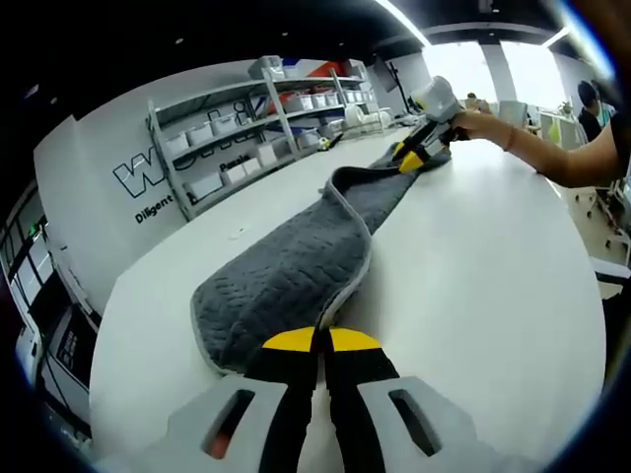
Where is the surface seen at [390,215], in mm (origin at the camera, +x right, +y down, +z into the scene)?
(102, -30, 285)

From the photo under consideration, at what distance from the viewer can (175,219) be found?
2080mm

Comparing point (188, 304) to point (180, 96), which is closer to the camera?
point (188, 304)

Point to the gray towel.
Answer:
[297, 271]

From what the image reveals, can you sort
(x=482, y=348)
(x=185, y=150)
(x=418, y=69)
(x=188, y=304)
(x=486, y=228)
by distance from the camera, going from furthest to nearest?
1. (x=418, y=69)
2. (x=185, y=150)
3. (x=188, y=304)
4. (x=486, y=228)
5. (x=482, y=348)

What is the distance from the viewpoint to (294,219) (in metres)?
0.37

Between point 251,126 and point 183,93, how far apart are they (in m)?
1.25

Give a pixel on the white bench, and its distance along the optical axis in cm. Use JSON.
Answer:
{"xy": [474, 267], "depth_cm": 15.0}

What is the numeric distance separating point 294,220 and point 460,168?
1.196ft

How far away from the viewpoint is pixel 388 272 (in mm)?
192

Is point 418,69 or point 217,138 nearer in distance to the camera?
point 217,138

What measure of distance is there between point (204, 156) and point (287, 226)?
258.9cm

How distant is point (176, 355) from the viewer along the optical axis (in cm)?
16.7

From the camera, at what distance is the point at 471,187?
27.3 centimetres

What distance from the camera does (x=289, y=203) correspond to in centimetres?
49.5

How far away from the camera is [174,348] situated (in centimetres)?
17.8

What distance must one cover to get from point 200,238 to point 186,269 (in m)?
0.17

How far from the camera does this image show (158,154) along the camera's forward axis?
1.78 metres

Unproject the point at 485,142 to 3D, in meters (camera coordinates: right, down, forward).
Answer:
(0.572, -0.324, 0.494)
